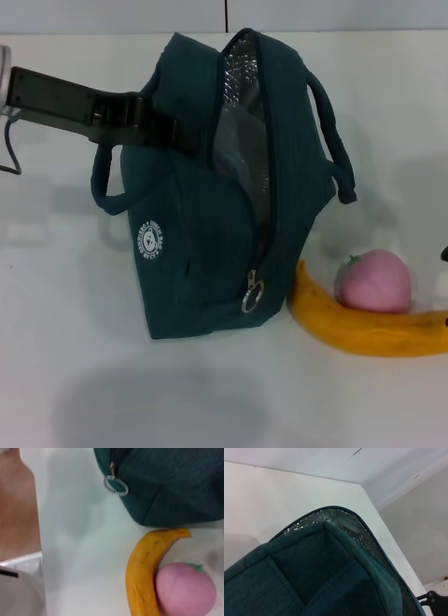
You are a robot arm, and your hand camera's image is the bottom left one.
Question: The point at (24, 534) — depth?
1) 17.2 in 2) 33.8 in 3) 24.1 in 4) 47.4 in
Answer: 4

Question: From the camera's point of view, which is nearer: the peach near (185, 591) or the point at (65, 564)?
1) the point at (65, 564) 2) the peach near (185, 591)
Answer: 2

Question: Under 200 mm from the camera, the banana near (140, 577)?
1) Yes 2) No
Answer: 2

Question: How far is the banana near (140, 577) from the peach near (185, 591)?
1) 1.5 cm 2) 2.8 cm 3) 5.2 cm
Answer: 3

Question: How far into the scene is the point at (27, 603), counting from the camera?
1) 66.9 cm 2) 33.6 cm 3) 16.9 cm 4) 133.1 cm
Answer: 1

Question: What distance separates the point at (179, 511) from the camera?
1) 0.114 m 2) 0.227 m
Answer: 2

